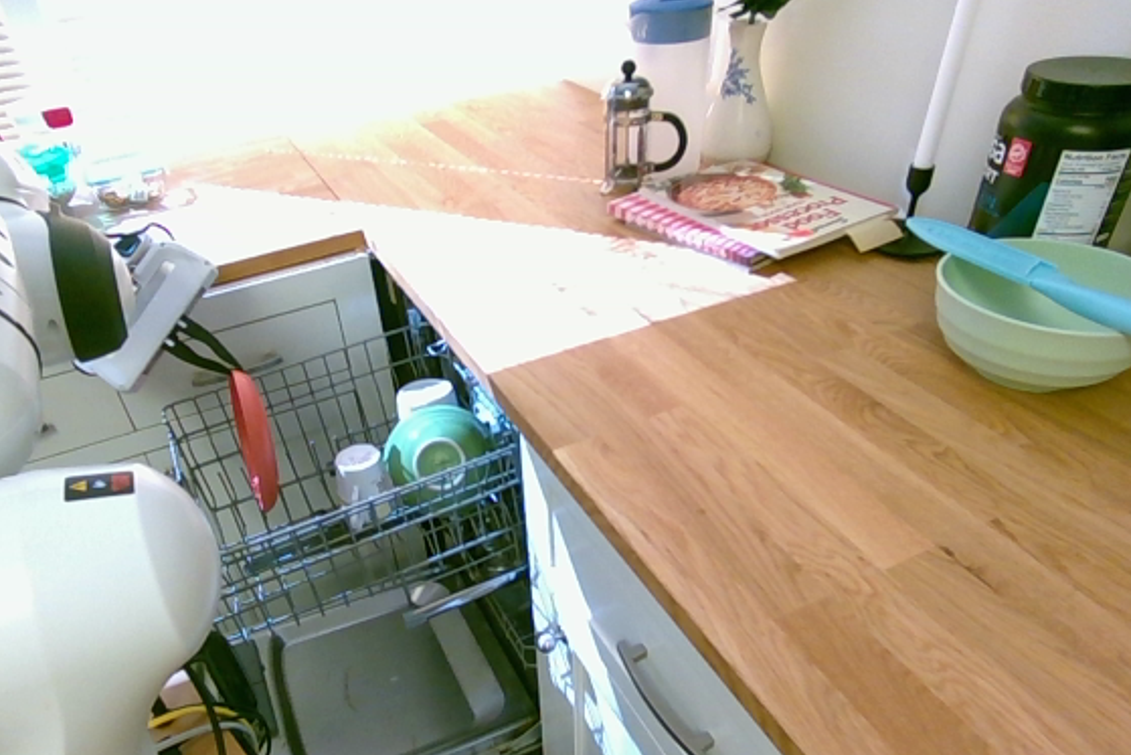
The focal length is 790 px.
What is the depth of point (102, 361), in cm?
97.5
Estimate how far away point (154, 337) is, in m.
0.980
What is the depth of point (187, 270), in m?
0.980
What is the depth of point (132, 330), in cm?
97.7
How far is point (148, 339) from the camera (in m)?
0.979
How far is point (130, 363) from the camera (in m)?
0.978
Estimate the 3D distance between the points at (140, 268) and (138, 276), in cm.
1.0
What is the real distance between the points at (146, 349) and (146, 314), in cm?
4.3
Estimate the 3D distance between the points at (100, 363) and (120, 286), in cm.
9.8
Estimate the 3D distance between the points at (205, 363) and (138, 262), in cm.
14.3
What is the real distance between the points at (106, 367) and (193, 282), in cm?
15.1
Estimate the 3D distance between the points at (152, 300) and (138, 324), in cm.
3.5
